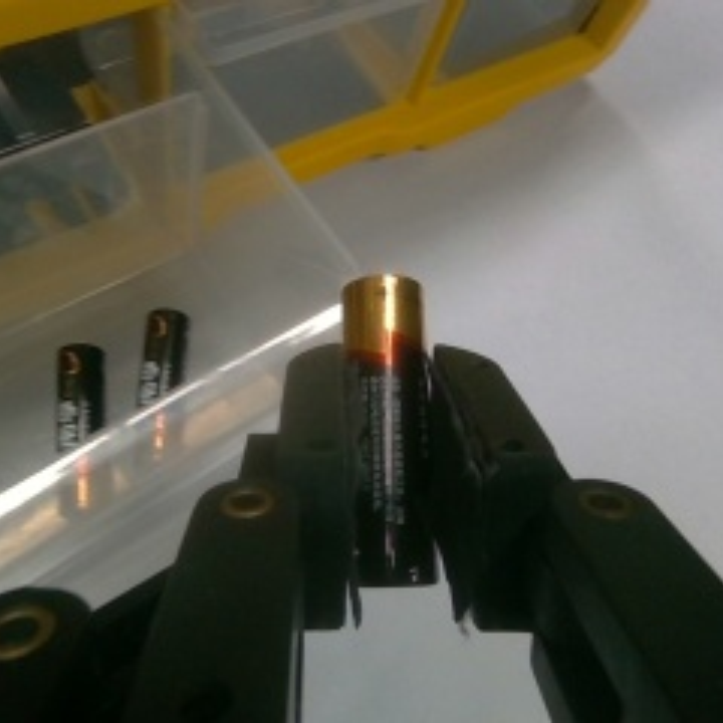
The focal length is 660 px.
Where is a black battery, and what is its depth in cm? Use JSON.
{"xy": [384, 438], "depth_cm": 9.2}
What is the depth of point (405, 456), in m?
0.092
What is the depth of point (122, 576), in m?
0.208
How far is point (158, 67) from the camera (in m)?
0.186
